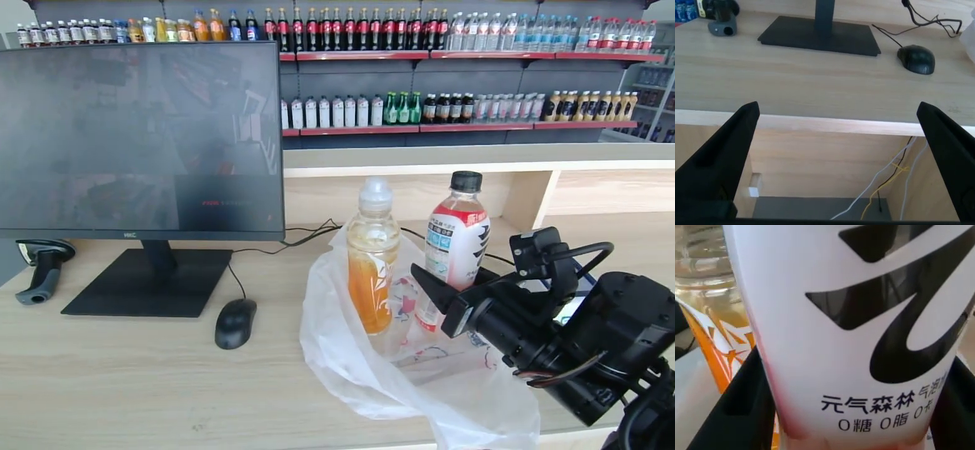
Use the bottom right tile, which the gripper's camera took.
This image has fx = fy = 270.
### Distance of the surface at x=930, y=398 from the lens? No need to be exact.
~3 in.

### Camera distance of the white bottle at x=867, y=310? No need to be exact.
~2 in.

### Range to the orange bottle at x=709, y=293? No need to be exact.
~5 in.

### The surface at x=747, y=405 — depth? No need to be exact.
~3 in.

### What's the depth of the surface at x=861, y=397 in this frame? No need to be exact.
~3 in.

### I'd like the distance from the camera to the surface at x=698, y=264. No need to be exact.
~5 in.

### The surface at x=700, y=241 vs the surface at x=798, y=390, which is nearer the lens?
The surface at x=798, y=390.

